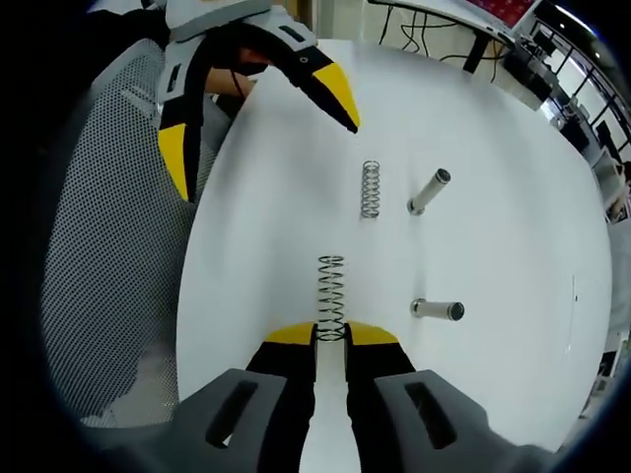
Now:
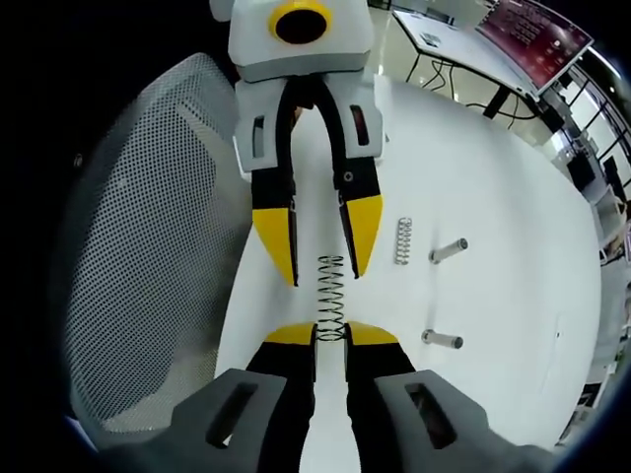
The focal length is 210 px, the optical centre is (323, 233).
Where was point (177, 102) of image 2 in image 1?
[126, 86]
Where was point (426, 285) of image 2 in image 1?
[408, 241]
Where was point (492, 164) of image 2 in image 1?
[475, 112]
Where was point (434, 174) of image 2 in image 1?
[406, 120]
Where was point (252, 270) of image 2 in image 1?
[202, 243]
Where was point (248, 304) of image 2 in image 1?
[199, 281]
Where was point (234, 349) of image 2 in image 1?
[190, 334]
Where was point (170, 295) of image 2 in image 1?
[124, 278]
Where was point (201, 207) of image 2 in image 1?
[150, 184]
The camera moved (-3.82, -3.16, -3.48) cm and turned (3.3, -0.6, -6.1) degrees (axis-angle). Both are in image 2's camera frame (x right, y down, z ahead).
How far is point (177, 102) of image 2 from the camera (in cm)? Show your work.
Match in image 1: (126, 86)
Lens distortion: too large to triangulate
Depth by eye ≈ 12.8 cm
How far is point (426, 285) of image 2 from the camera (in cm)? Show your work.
Match in image 1: (408, 241)
Lens distortion: too large to triangulate
Depth by eye ≈ 20.5 cm
